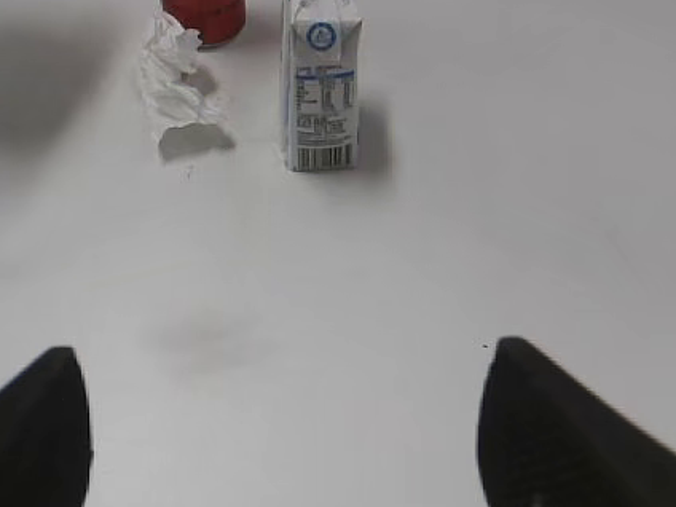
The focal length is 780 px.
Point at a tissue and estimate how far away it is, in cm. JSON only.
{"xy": [174, 104], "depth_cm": 46.1}
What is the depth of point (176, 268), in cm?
41.6
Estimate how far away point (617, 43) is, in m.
0.525
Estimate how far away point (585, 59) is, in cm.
51.5
